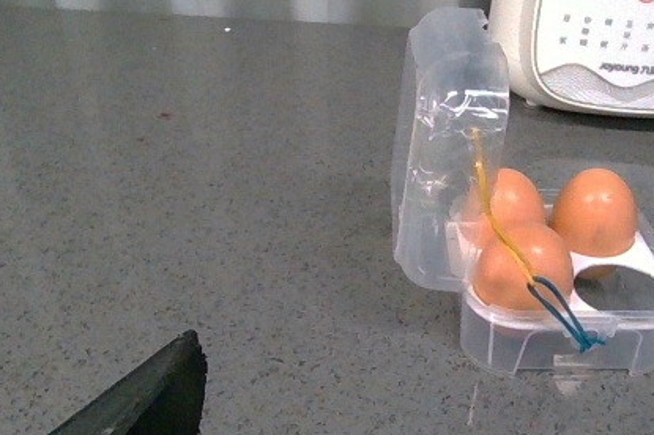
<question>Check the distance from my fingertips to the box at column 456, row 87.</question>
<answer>13.4 centimeters</answer>
